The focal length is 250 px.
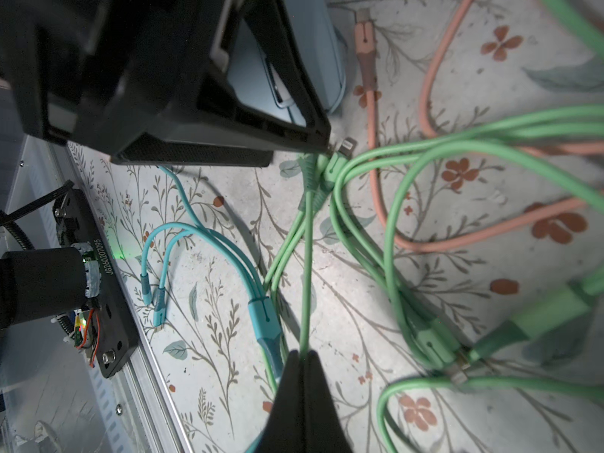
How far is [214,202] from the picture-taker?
187mm

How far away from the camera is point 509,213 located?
9.9cm

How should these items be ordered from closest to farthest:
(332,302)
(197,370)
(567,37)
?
(567,37) < (332,302) < (197,370)

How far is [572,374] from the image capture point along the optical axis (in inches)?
3.59

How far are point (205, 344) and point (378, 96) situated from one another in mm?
194

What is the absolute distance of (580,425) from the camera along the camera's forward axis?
91mm

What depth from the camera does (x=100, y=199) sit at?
27.8 cm

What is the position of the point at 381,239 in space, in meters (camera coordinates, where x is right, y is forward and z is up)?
(0.040, 0.126, -0.006)

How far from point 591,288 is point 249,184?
0.165 metres

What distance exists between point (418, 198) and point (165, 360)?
0.234 meters

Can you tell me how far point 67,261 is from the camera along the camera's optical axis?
251 millimetres

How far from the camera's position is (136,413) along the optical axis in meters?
0.247

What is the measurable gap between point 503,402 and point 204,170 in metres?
0.207

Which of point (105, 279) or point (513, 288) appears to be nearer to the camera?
point (513, 288)

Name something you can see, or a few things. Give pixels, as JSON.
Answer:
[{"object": "green cable", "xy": [308, 255]}, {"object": "pale blue-grey wireless mouse", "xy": [260, 70]}]

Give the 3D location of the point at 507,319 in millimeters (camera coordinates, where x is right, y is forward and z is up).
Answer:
(82, 100, -35)

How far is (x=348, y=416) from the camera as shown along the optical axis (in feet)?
0.450
